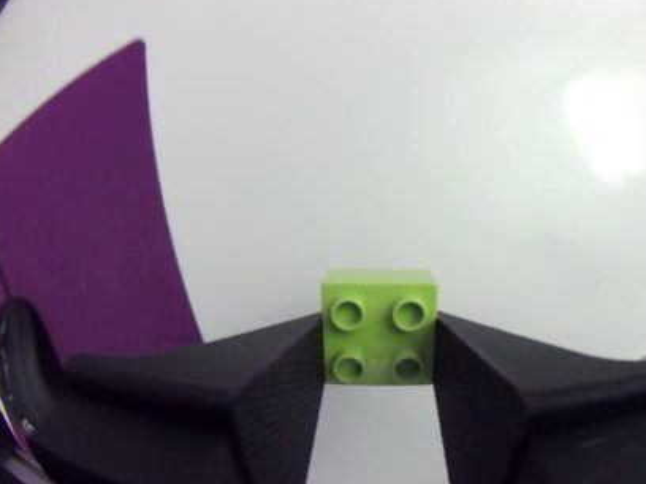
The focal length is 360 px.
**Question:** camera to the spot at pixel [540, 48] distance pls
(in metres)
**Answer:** Close to 0.170 m.

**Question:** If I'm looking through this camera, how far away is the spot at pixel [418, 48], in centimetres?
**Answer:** The camera is 18.0 cm from the spot at pixel [418, 48].

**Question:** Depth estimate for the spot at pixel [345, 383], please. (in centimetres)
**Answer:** 9.8 cm.

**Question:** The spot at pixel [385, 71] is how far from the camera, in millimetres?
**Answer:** Estimated at 181 mm.

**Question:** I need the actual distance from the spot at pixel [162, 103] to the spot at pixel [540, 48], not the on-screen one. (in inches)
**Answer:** It comes to 9.5 in.

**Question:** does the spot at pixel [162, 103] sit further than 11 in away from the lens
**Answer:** No.

